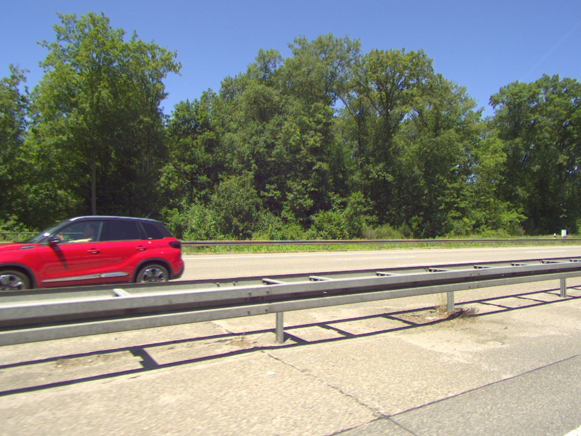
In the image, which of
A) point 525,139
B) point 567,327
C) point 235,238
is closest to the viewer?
point 567,327

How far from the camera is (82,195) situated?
44261 mm

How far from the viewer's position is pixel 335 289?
501 cm

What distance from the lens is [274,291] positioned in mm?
4367

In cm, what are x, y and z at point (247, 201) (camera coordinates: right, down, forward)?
(-491, -185, 4447)

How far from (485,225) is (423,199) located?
1813cm

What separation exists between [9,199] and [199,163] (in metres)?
24.2

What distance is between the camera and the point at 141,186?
4430 centimetres

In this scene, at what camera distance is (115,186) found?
151 feet

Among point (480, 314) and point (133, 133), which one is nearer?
point (480, 314)

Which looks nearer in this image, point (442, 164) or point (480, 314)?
point (480, 314)

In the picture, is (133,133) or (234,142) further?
(234,142)

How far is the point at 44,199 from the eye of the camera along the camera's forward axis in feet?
130

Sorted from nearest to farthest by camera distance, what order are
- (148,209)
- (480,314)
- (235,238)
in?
(480,314) < (235,238) < (148,209)

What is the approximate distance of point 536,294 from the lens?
8.90 metres

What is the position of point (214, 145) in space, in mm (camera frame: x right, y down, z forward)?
(-10848, -9925, 55039)

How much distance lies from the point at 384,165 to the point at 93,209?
38261 mm

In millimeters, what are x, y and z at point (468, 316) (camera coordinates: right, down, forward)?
(2885, 1539, 6679)

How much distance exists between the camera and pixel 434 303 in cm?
688

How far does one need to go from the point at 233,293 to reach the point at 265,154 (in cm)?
4533

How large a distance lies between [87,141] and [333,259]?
33.0 meters

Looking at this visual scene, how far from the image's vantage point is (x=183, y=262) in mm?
8131

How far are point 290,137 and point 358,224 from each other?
571 inches
